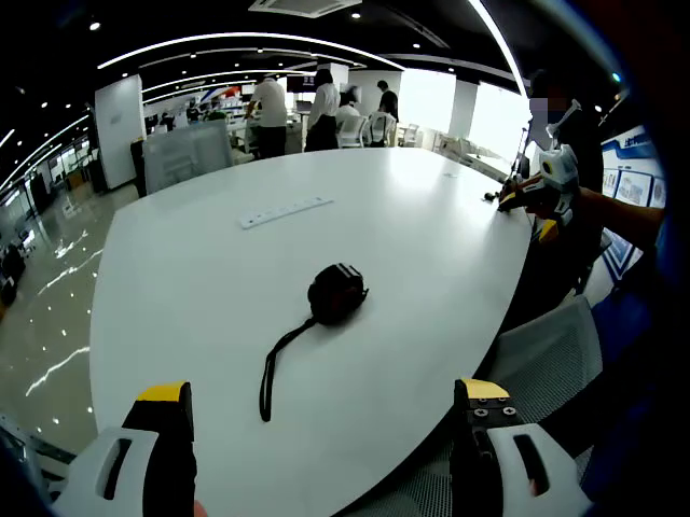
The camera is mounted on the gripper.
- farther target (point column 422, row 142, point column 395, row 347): point column 422, row 142
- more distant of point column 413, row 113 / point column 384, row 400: point column 413, row 113
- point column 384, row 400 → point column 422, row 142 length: 537.3cm
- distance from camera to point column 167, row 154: 77.4cm
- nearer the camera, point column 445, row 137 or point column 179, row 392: point column 179, row 392
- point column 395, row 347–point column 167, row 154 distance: 119.6cm
